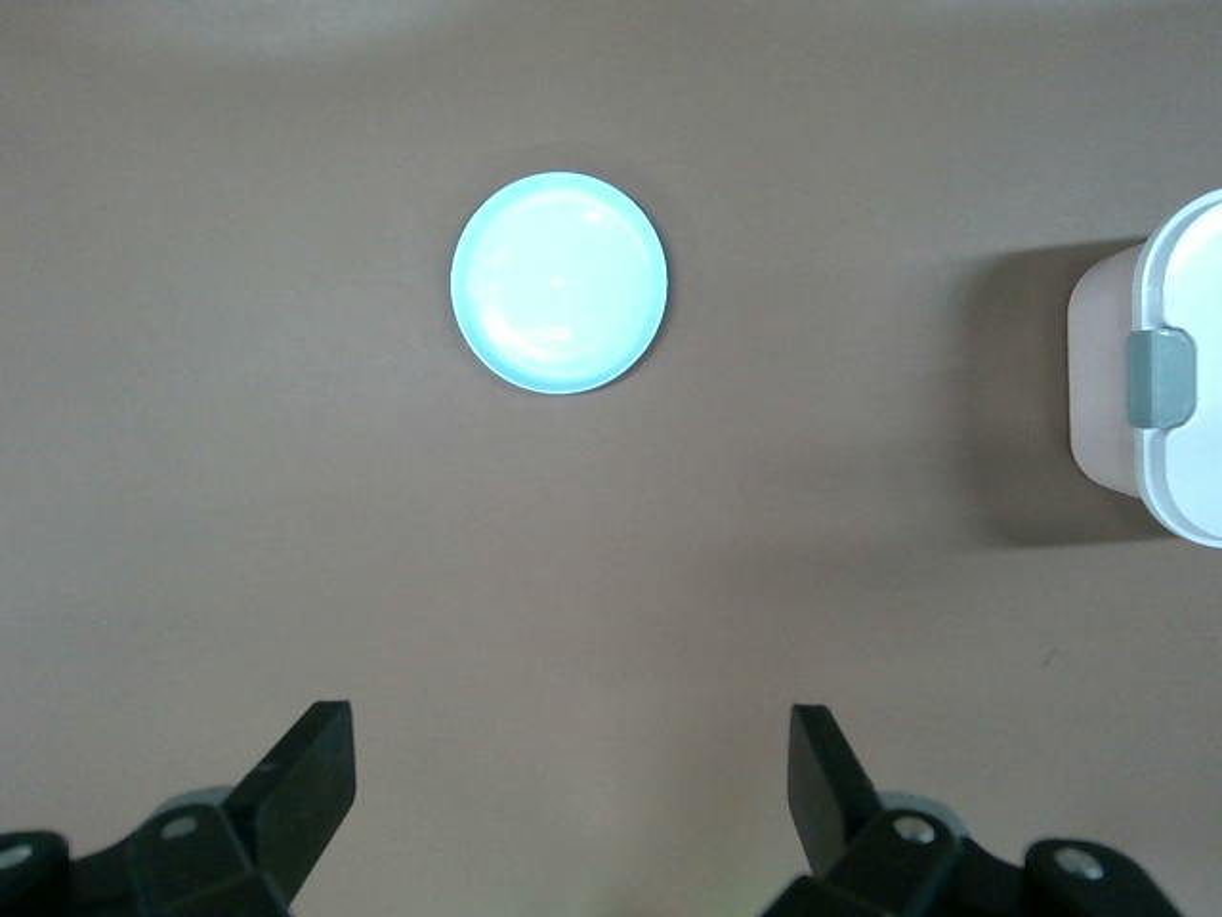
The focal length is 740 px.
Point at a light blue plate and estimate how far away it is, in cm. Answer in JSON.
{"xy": [558, 277], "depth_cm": 63.9}
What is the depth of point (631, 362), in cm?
63.5
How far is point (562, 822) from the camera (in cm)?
70.1
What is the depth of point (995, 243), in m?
0.626
